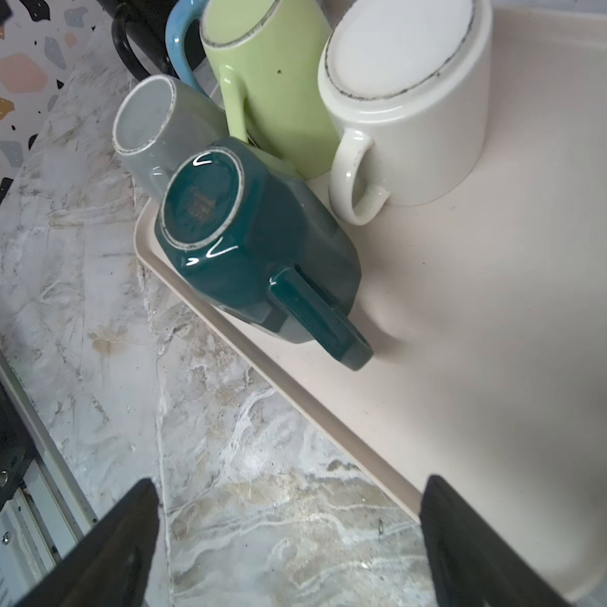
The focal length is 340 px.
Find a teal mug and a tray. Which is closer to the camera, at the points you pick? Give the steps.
Teal mug: pixel (255, 243), depth ≈ 14.1 cm
Tray: pixel (569, 302), depth ≈ 17.3 cm
Comparison: 14.1 < 17.3
Closer: teal mug
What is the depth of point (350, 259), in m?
0.209
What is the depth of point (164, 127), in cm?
19.2
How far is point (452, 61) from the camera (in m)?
0.146
